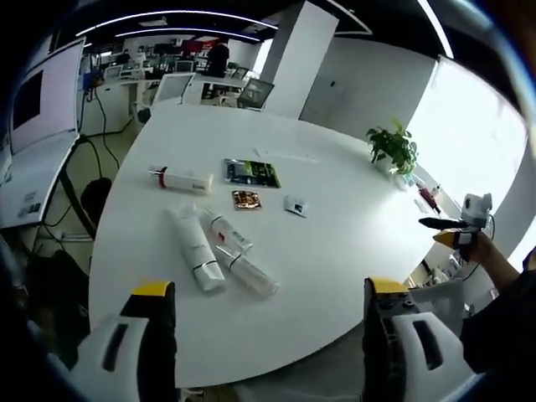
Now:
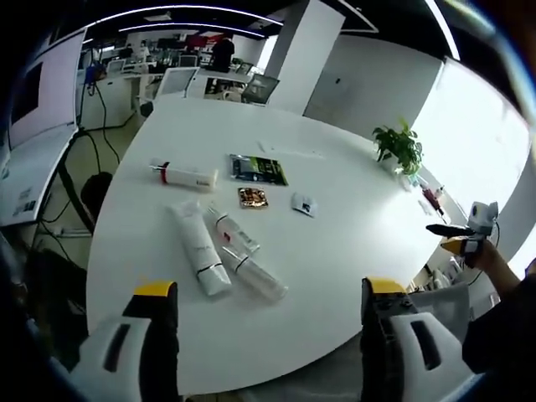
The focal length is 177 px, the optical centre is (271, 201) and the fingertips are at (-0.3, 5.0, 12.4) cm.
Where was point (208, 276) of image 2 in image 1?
[203, 273]
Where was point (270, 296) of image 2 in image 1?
[262, 291]
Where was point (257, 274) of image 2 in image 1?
[249, 270]
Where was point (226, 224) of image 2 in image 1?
[221, 224]
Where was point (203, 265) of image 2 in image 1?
[198, 262]
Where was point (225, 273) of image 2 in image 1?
[219, 270]
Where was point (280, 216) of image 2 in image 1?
[272, 217]
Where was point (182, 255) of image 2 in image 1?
[179, 253]
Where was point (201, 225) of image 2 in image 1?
[196, 226]
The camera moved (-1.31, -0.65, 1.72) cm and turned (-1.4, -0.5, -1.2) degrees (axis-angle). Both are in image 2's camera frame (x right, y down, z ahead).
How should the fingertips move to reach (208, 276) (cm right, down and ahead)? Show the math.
Match in image 1: (203, 273)
Lens distortion: noticeable, but triangulation still works here
With the camera's turn undone = (203, 273) rotated by (1.4, 0.5, 1.2) degrees = (204, 266)
Parallax in y = 266 − 276 = -10 px
Pixels from centre = 266 − 201 = 65 px
Depth = (focal length × move down − pixels from centre × move ahead) / parallax = (177 × (-0.65) − 65 × 1.72) / (-10) = (-115.05 − 111.8) / (-10) = -226.85 / (-10) = 22.7 cm
Right of the camera ≈ -9.1 cm
Down from the camera ≈ 10.9 cm
From the fingertips = (right, down, depth) − fingertips = (-9.1, 10.9, 22.7) − (-0.3, 5.0, 12.4) = (-8.8, 5.9, 10.3) cm
Would closing now pinch that exact spot? no
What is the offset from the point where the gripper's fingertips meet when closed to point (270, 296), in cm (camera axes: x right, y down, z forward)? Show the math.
Match in image 1: (262, 291)
Lens distortion: small
With the camera's turn undone = (262, 291) rotated by (1.4, 0.5, 1.2) degrees = (262, 285)
Parallax in y = 285 − 296 = -11 px
Pixels from centre = 285 − 201 = 84 px
Depth = (focal length × move down − pixels from centre × move ahead) / parallax = (177 × (-0.65) − 84 × 1.72) / (-11) = (-115.05 − 144.48) / (-11) = -259.53 / (-11) = 23.6 cm
Right of the camera ≈ -0.1 cm
Down from the camera ≈ 14.1 cm
From the fingertips = (right, down, depth) − fingertips = (-0.1, 14.1, 23.6) − (-0.3, 5.0, 12.4) = (0.2, 9.1, 11.2) cm
Would closing now pinch that exact spot? no
